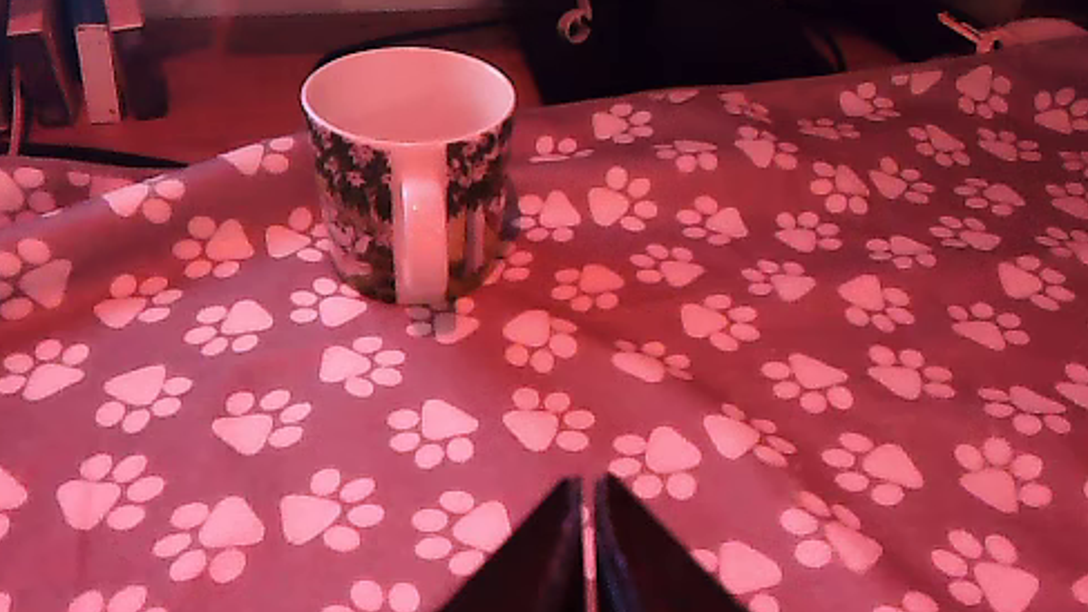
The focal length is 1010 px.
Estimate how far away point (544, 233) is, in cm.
45.4
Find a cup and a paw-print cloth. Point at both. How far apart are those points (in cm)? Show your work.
Cup: at (412, 121), depth ≈ 43.4 cm
Paw-print cloth: at (903, 331), depth ≈ 41.3 cm
Offset across the image ≈ 22.3 cm
Depth offset = 43.4 − 41.3 = 2.1 cm
Straight-line distance = √(offset across the image² + depth offset²) = √(22.3² + 2.1²) = 22.4 cm
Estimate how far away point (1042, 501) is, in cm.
34.4
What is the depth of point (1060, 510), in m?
0.342
